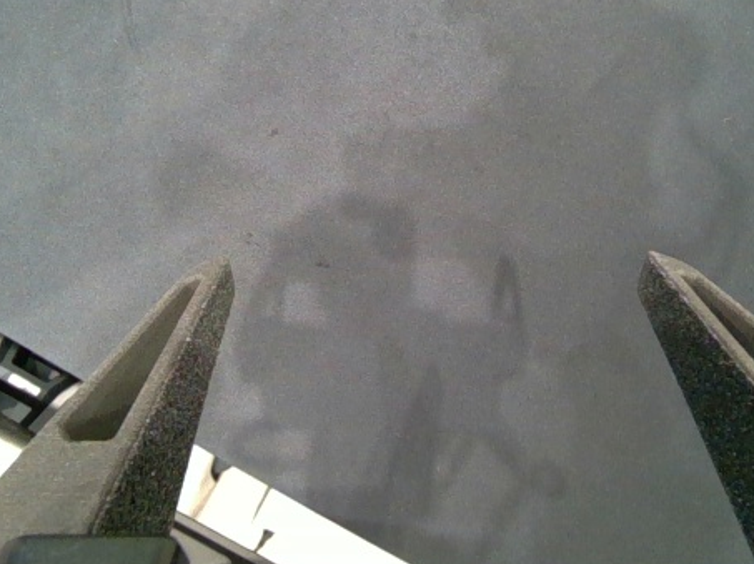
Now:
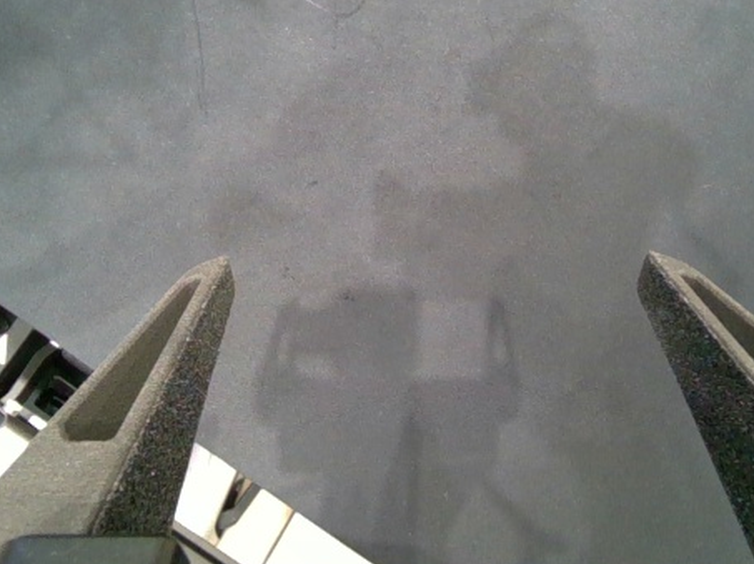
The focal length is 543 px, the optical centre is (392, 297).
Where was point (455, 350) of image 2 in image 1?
[443, 316]
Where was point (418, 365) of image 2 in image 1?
[404, 334]
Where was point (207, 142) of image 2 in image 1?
[143, 88]
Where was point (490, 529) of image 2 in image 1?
[485, 500]
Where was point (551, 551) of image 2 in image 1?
[550, 518]
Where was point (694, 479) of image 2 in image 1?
[699, 439]
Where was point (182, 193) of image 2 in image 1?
[120, 152]
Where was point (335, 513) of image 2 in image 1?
[321, 492]
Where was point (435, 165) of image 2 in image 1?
[414, 106]
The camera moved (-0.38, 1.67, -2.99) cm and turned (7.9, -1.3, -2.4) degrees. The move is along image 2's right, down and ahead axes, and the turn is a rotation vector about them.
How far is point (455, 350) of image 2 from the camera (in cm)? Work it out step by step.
Match in image 1: (443, 316)
Lens distortion: small
Without the rotation = (443, 316) rotated by (-7.9, 1.3, 2.4) degrees = (454, 394)
Shift in y = 394 - 350 = 44 px
Pixels from centre = 394 - 297 = 97 px
Depth = (focal length * move down - pixels from centre * move ahead) / shift = (543 * 1.67 - 97 * (-2.99)) / 44 = (906.81 - (-290.03)) / 44 = 1196.84 / 44 = 27.2 cm
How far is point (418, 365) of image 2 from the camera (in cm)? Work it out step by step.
Match in image 1: (404, 334)
Lens distortion: small
Without the rotation = (404, 334) rotated by (-7.9, 1.3, 2.4) degrees = (414, 411)
Shift in y = 411 - 365 = 46 px
Pixels from centre = 411 - 297 = 114 px
Depth = (focal length * move down - pixels from centre * move ahead) / shift = (543 * 1.67 - 114 * (-2.99)) / 46 = (906.81 - (-340.86)) / 46 = 1247.67 / 46 = 27.1 cm
